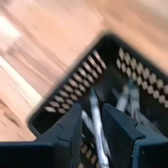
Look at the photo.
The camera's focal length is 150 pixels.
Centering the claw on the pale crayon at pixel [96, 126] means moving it 0.7 cm to the right and 4.1 cm down.
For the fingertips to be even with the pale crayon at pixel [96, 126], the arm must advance 3.7 cm.
